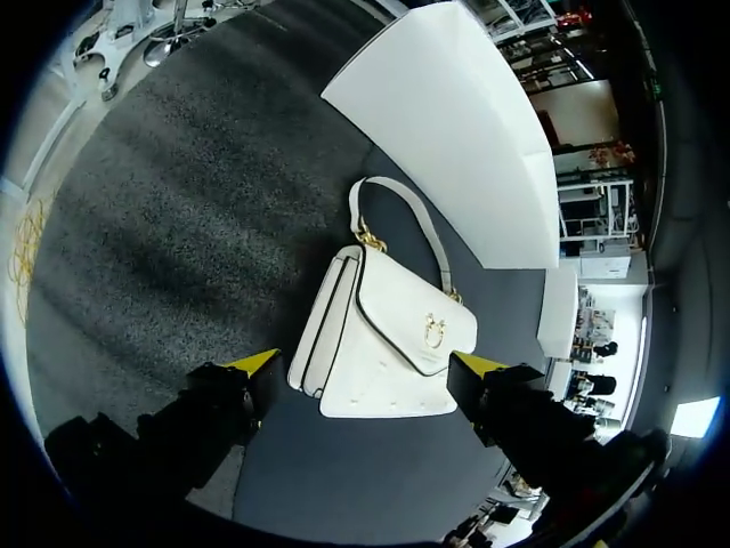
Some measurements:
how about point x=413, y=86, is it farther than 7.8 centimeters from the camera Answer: yes
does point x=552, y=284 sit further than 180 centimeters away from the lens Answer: no
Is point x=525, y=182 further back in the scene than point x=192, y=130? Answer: yes
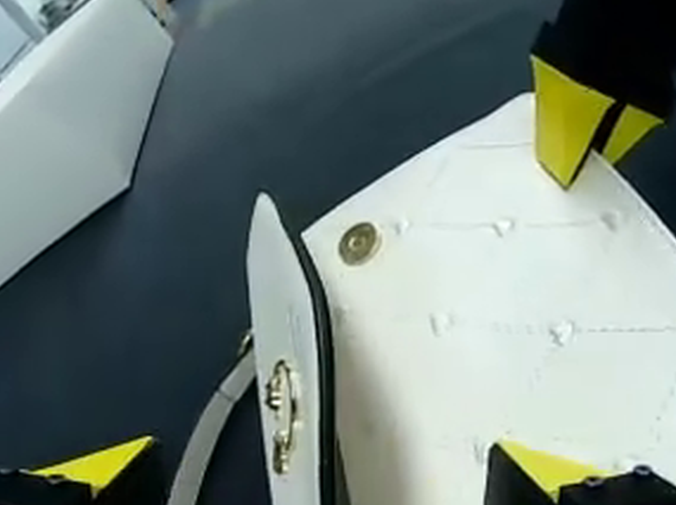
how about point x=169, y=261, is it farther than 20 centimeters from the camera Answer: yes
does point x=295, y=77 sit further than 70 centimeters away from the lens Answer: no
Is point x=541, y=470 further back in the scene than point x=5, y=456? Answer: no
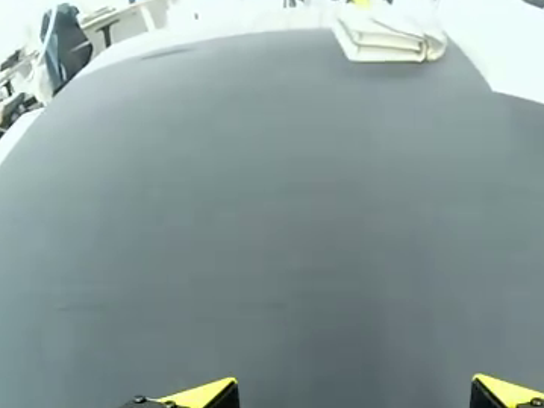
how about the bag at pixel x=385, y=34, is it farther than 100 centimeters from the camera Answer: no
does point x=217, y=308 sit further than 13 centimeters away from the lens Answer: yes
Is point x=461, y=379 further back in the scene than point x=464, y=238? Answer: no
